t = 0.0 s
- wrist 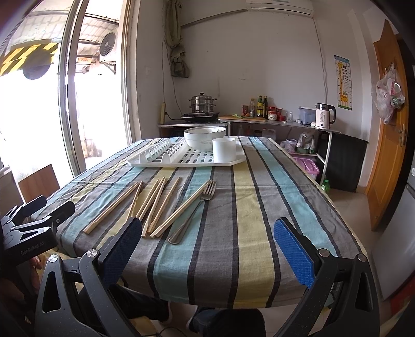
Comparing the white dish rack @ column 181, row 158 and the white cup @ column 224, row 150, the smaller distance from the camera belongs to the white cup.
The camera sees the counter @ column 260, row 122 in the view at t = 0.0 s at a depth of one hundred twenty-nine centimetres.
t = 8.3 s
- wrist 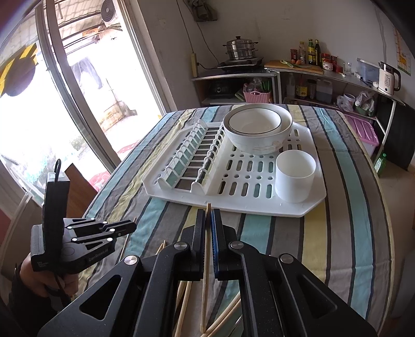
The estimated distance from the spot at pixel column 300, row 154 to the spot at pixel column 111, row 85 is three hundred fifty centimetres.
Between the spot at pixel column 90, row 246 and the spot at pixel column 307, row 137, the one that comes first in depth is the spot at pixel column 90, row 246.
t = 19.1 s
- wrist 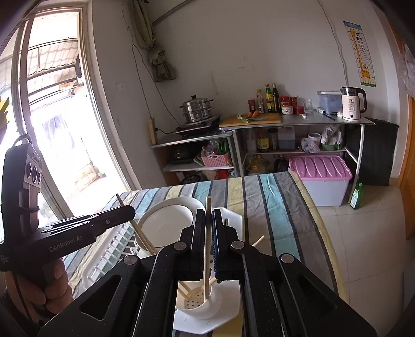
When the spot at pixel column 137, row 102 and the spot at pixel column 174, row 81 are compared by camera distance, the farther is the spot at pixel column 174, row 81.
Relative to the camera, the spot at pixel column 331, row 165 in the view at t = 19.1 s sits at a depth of one hundred one centimetres.
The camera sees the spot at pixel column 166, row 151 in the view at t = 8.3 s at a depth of forty-four centimetres.
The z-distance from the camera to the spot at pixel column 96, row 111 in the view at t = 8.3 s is two hundred fifty-seven centimetres.
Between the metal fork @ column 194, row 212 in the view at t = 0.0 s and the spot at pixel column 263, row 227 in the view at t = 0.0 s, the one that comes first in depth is the spot at pixel column 263, row 227 in the view at t = 0.0 s.
